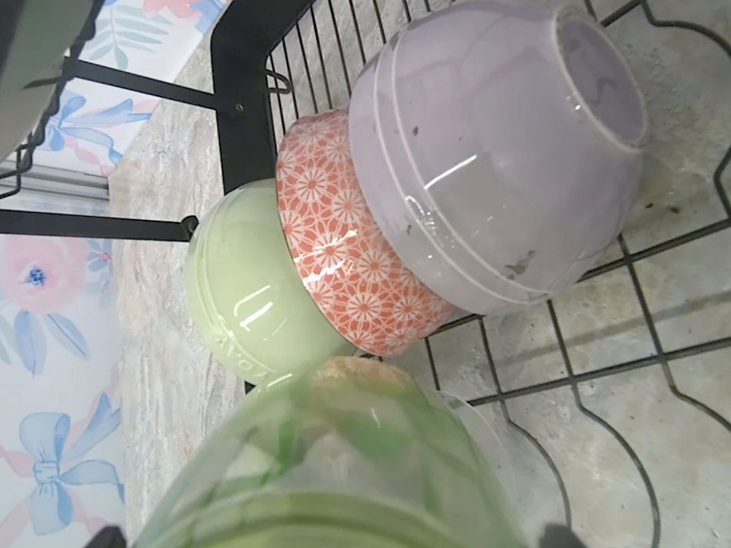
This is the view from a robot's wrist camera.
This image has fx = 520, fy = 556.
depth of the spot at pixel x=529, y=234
Approx. 16.5 centimeters.

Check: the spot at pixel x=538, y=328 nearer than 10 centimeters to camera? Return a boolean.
False

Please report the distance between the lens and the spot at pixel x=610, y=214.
Approx. 17.4 centimeters.

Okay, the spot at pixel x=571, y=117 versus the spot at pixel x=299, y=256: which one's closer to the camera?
The spot at pixel x=571, y=117.

